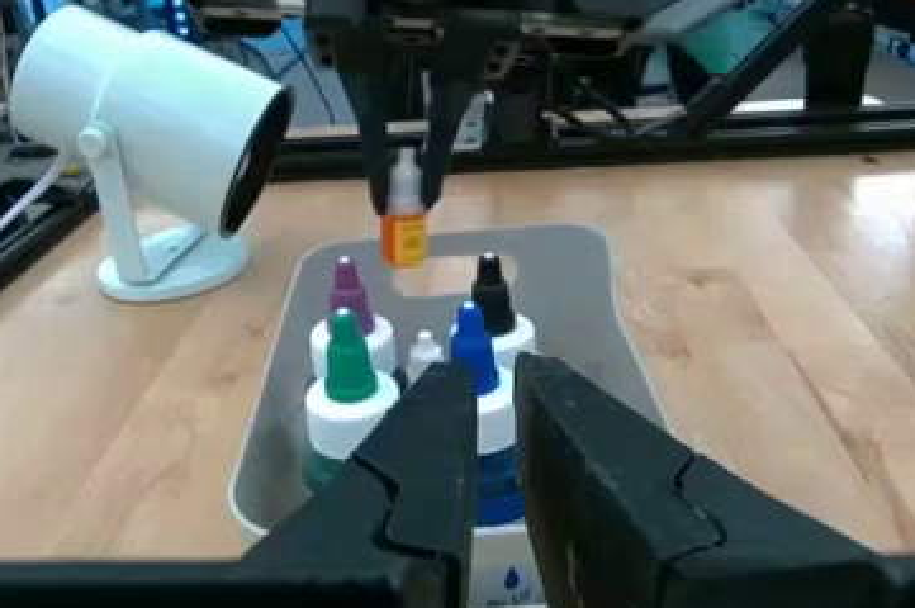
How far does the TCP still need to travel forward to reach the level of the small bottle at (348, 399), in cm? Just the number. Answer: 11
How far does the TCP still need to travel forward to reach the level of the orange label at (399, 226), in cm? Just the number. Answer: 21
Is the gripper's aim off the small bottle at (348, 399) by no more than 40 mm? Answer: No
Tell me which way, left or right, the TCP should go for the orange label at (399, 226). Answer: left
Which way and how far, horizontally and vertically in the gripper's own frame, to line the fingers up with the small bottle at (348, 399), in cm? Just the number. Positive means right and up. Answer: (-3, -7)
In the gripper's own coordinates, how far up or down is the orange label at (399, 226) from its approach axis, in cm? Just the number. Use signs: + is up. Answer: -5
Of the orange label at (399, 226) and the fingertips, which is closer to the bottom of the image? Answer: The fingertips
